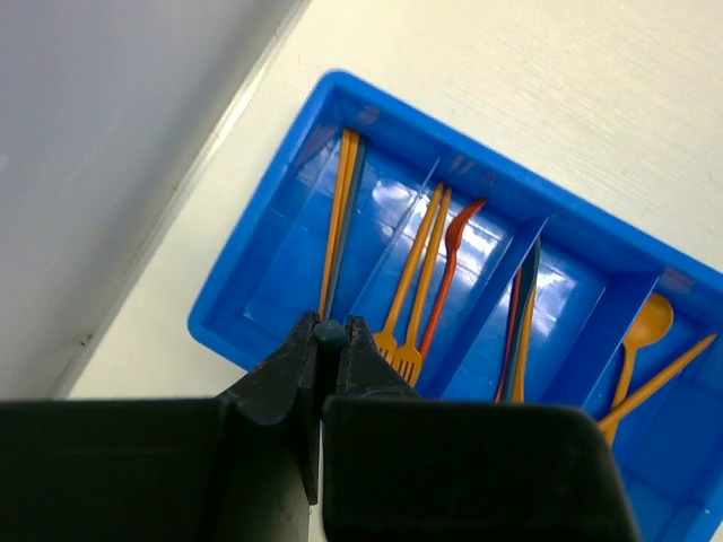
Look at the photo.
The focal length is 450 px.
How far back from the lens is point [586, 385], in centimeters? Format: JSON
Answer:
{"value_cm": 30.2}
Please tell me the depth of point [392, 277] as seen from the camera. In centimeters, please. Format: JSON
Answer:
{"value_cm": 35.7}
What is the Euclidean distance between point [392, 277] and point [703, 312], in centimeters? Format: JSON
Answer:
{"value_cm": 22.4}
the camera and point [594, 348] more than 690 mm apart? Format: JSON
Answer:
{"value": false}
